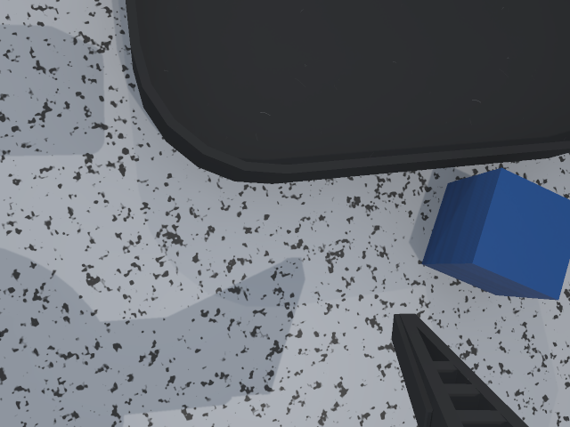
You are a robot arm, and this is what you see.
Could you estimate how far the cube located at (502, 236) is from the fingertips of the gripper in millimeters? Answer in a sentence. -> That's about 97 mm.
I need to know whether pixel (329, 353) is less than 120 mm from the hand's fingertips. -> Yes
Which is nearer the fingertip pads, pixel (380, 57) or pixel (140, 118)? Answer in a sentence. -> Pixel (140, 118) is closer.
